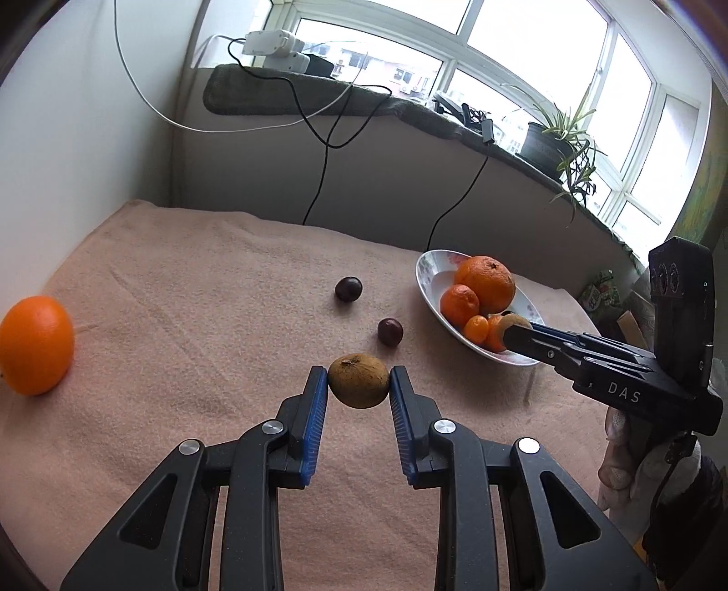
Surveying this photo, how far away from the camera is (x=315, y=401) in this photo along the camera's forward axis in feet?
0.301

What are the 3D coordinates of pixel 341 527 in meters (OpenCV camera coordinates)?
(-0.010, 0.122, 0.116)

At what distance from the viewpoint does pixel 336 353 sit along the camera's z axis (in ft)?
0.697

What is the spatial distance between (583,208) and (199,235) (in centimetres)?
81.5

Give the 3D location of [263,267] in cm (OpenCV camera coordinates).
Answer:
(-9.1, -3.4, 25.6)

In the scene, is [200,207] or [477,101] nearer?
[200,207]

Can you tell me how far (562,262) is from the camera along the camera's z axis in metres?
0.635

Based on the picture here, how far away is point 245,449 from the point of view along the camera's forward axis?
0.216ft

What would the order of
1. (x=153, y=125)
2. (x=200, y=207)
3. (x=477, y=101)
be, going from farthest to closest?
(x=477, y=101) → (x=200, y=207) → (x=153, y=125)

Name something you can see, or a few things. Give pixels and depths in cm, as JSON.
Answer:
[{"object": "potted plant", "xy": [551, 137], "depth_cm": 44.4}, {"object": "plate", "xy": [432, 282], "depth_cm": 29.9}, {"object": "small brown fruit", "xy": [358, 380], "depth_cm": 10.8}]

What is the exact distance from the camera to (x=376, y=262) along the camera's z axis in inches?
12.80

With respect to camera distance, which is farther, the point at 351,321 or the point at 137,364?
the point at 351,321

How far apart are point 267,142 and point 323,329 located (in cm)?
33.0

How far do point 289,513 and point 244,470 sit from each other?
0.301 feet

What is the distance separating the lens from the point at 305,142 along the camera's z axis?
0.380 meters

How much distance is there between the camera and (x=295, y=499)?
122 mm

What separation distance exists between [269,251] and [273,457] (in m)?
0.240

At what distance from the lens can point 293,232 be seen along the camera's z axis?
315 millimetres
